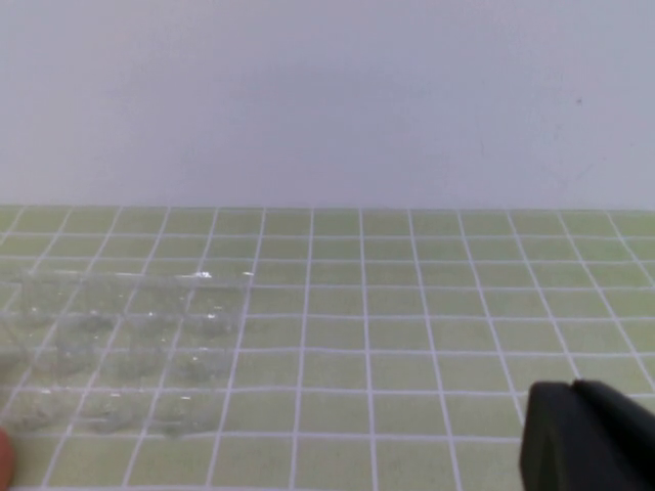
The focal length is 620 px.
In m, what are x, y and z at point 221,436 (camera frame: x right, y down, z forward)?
(-0.065, 0.110, 0.387)

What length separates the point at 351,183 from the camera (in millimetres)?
606

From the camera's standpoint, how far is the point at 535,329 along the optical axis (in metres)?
0.474

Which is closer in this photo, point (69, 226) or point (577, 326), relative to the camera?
point (577, 326)

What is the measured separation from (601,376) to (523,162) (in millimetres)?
233

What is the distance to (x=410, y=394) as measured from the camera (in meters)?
0.418

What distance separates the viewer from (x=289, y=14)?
0.518m

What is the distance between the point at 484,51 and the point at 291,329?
0.289 m

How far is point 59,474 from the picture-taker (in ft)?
1.196

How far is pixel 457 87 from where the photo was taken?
55.1cm

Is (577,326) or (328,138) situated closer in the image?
(577,326)

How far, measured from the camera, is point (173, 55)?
53.9cm

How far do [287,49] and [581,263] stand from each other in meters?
0.315

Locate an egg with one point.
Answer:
(3, 454)

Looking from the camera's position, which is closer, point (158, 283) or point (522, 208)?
point (158, 283)

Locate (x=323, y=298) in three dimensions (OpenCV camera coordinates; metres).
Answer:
(-0.001, 0.032, 0.500)

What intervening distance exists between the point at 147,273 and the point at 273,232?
0.394 ft

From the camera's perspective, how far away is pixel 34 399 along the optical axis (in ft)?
1.342

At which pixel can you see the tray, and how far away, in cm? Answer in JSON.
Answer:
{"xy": [123, 348], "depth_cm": 44.9}
